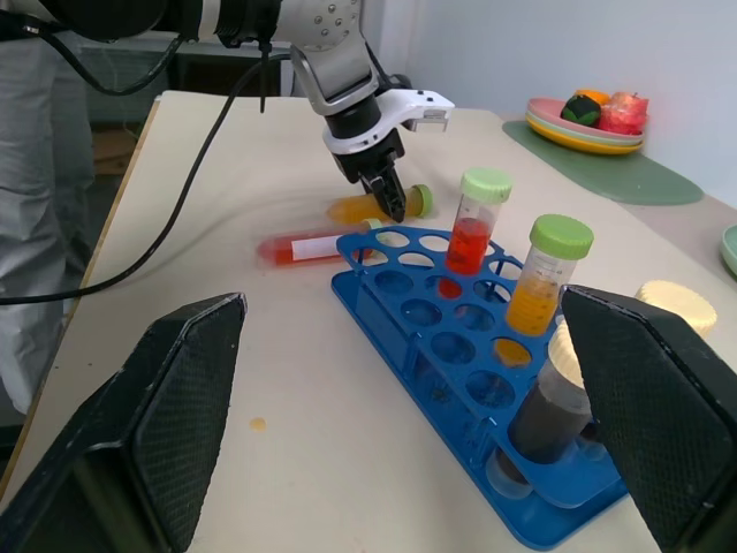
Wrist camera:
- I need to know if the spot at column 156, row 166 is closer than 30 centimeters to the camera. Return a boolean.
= false
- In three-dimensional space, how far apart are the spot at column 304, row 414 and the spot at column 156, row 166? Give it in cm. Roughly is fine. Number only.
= 38
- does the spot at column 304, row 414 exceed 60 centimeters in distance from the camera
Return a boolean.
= false
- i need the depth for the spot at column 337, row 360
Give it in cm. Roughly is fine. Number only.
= 32
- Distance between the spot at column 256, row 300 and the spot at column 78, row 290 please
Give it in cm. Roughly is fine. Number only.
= 13
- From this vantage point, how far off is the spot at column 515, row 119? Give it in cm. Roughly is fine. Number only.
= 85
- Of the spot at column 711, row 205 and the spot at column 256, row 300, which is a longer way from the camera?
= spot at column 711, row 205
